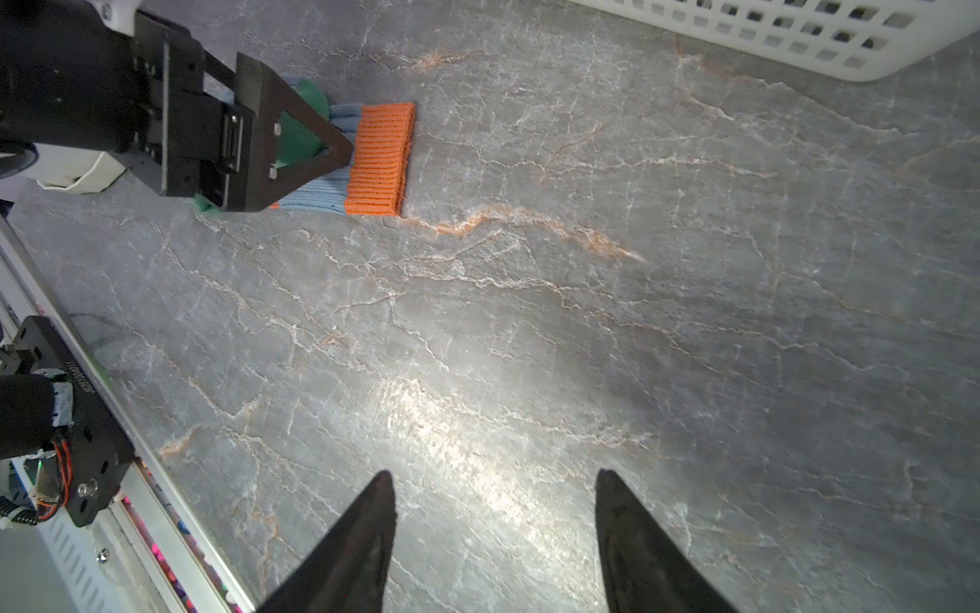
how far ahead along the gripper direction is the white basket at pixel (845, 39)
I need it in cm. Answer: Something like 10.2 centimeters.
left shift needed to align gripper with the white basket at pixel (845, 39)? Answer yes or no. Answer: No.
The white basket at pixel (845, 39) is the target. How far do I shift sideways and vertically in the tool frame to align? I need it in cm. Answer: It's 13.9 centimeters to the right and 11.3 centimeters up.
